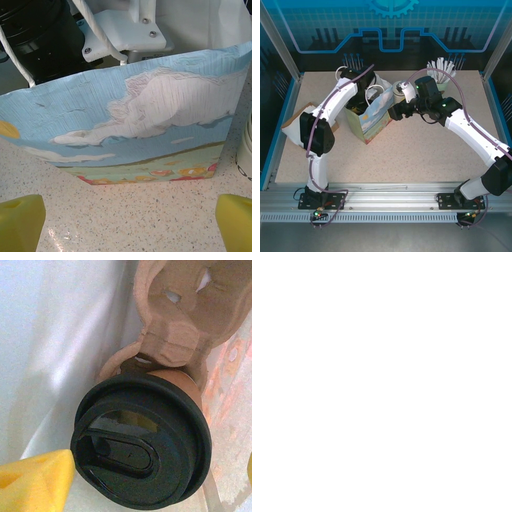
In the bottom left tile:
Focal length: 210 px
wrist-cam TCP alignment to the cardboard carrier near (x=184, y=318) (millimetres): 18 right; 48 up
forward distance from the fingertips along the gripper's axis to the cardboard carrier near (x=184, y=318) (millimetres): 99
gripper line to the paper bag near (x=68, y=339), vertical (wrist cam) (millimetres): 20 up
